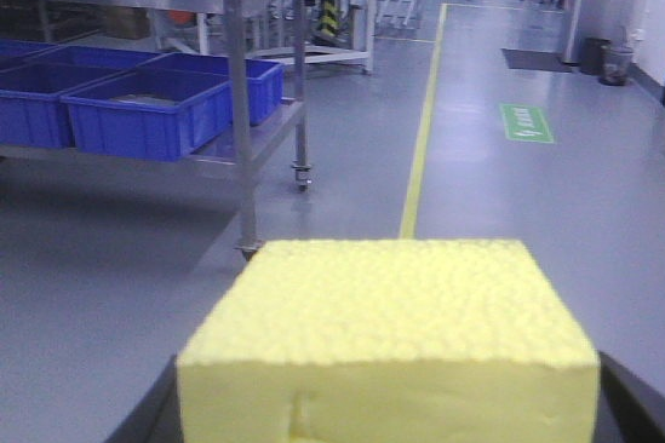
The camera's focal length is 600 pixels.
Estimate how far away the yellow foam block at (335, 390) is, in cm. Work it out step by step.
True size ≈ 5.4 cm
Endpoints: (178, 390), (598, 390)
Apparent size = 598 - 178 = 420 px
Depth = focal length * true size / apparent size = 600 * 5.4 / 420 = 7.7 cm
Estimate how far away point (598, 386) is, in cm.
10.1
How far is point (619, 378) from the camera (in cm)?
10.1
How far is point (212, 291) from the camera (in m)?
1.88
